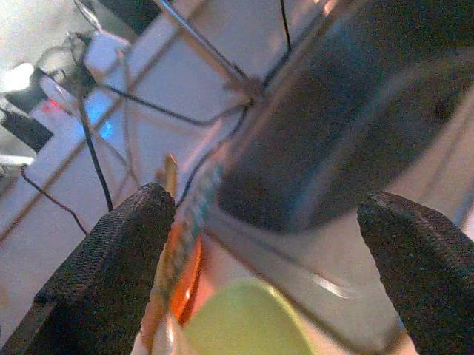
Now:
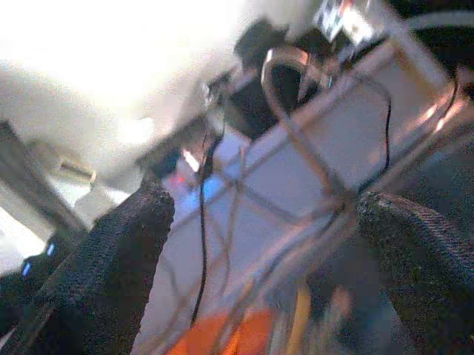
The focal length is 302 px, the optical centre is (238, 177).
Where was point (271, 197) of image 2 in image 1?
[170, 106]
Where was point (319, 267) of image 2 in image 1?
[235, 166]
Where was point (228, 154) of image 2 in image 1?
[105, 60]
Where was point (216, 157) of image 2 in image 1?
[91, 65]
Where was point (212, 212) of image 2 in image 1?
[102, 137]
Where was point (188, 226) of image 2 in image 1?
[77, 161]
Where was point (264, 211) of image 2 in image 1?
[165, 122]
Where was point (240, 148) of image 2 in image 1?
[117, 50]
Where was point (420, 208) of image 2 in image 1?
on the gripper
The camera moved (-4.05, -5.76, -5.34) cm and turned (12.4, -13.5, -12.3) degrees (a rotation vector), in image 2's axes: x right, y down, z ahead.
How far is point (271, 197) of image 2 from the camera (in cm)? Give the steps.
Match in image 1: (170, 106)
Lens distortion: small
Without the rotation = (170, 106) rotated by (-12.4, 13.5, 12.3) degrees = (252, 168)
Disparity in y = 168 − 197 = -29 px
Pixels from centre = 168 − 177 = -9 px
Depth = (focal length × move down − pixels from centre × move ahead) ÷ disparity = (302 × (-5.76) − (-9) × (-5.34)) ÷ (-29) = (-1739.52 − 48.06) ÷ (-29) = -1787.58 ÷ (-29) = 61.6 cm
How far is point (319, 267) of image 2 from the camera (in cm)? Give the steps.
Match in image 1: (235, 166)
Lens distortion: small
Without the rotation = (235, 166) rotated by (-12.4, 13.5, 12.3) degrees = (303, 240)
Disparity in y = 240 − 267 = -27 px
Pixels from centre = 240 − 177 = 63 px
Depth = (focal length × move down − pixels from centre × move ahead) ÷ disparity = (302 × (-5.76) − 63 × (-5.34)) ÷ (-27) = (-1739.52 − (-336.42)) ÷ (-27) = -1403.1 ÷ (-27) = 52.0 cm
